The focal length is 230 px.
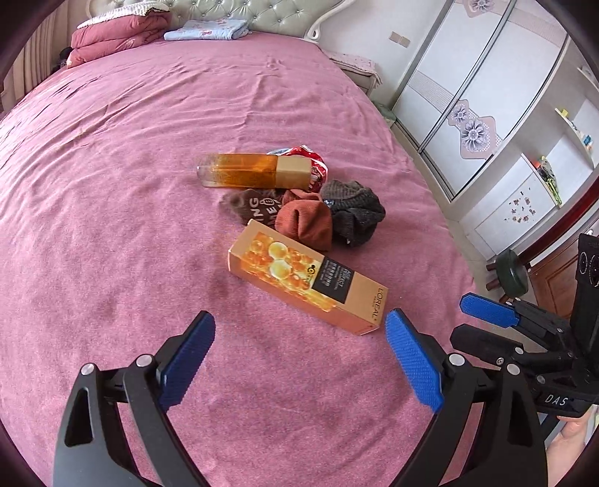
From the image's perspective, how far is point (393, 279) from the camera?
23.3 centimetres

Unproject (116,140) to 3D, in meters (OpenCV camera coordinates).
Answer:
(-0.278, -0.167, 0.235)

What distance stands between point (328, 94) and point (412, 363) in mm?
609

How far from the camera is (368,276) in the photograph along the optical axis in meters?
0.225

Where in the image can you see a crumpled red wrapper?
[315, 161]

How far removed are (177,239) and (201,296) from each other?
0.059 m

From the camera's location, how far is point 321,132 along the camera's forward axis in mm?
363

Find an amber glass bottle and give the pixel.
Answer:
[243, 171]

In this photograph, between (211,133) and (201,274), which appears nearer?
(201,274)

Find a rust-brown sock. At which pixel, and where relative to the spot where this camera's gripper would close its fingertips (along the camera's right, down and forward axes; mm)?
[307,225], offset (6, -55, 57)

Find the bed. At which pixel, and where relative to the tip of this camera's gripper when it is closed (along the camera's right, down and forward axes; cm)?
(112,169), offset (-23.9, -13.9, 7.6)

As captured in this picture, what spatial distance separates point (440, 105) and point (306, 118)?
156.9 cm

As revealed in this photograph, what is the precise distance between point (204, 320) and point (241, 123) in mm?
320

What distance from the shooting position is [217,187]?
234mm

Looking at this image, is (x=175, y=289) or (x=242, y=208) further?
(x=242, y=208)

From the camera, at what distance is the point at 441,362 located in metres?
0.067

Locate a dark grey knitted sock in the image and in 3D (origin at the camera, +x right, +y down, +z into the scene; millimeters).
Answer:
[356, 214], at (52, -34, 209)

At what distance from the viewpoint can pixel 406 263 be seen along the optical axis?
253mm

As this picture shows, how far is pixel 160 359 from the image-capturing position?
69mm

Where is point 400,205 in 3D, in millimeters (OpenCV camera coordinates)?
(147, -66, 315)

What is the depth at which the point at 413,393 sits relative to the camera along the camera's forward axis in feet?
0.543

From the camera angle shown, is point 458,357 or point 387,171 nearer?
point 458,357
